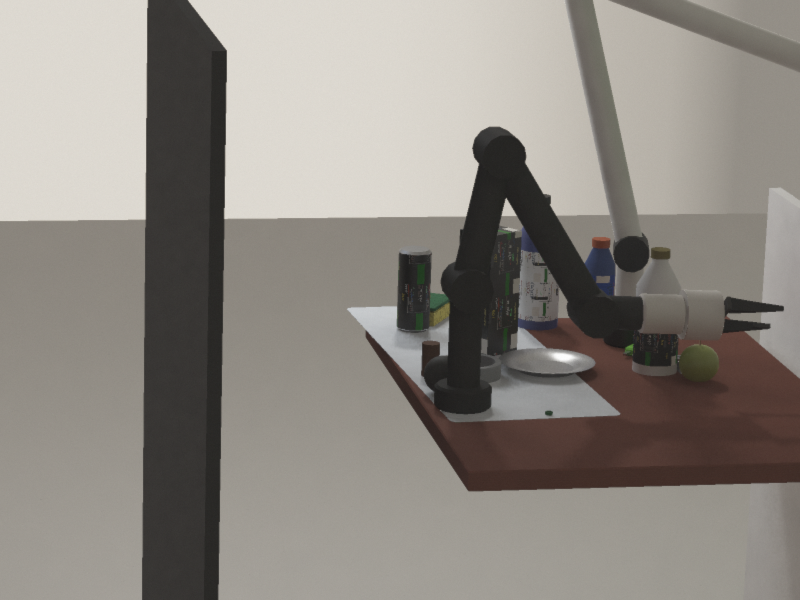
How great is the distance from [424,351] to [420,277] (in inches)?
10.51

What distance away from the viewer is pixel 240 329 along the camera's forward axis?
7.664m

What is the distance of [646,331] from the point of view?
4.247 metres

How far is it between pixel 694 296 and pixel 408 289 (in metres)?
0.563

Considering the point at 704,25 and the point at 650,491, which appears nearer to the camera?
the point at 704,25

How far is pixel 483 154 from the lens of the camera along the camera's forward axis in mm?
4106

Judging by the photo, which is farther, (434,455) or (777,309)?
(434,455)

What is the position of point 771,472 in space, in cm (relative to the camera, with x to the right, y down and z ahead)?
(51.8, 24.0, 400.8)

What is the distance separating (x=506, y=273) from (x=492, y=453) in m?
0.552

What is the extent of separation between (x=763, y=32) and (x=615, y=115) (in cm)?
26.4

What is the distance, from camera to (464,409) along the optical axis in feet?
13.740

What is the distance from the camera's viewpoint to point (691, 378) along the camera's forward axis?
4.389 metres

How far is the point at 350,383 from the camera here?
7181 millimetres

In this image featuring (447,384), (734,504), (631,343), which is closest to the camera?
(447,384)

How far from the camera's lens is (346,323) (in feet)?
25.461

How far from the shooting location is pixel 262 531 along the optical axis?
6046 millimetres

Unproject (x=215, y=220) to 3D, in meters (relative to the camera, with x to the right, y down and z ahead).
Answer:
(-0.242, -0.104, 3.764)
